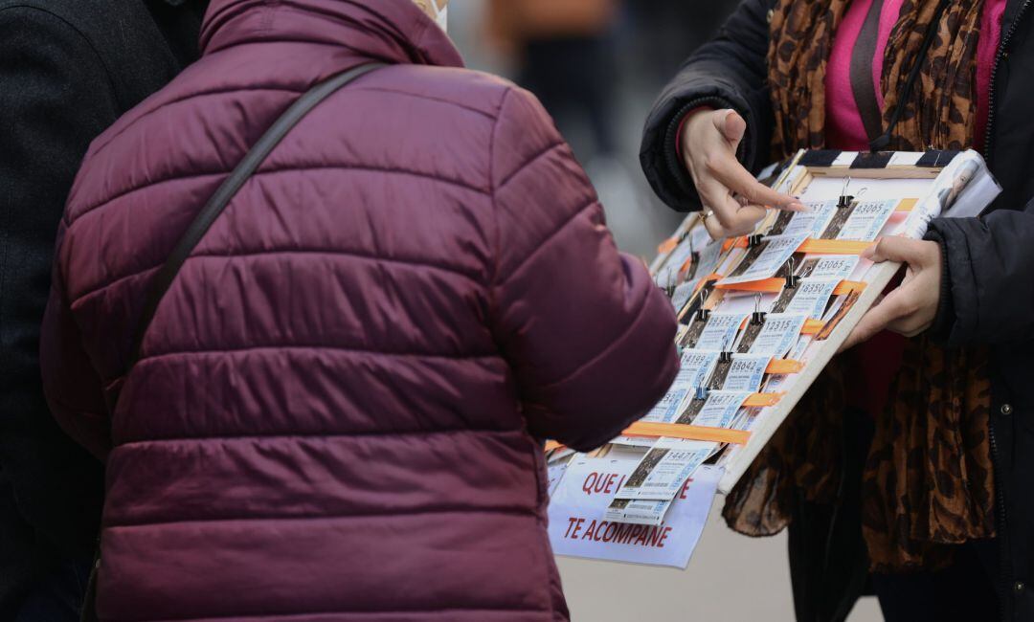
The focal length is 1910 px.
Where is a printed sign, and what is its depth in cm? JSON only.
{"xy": [623, 536], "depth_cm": 211.2}
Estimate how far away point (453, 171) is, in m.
1.79
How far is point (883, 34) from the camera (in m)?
2.33
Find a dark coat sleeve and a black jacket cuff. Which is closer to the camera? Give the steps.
Dark coat sleeve: at (570, 292), depth: about 181.8 cm
Black jacket cuff: at (945, 298), depth: about 215.5 cm
Depths: 181.8 < 215.5
Closer to the camera: dark coat sleeve
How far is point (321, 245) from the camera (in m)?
1.79
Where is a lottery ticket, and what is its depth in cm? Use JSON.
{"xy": [664, 469], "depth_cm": 212.3}
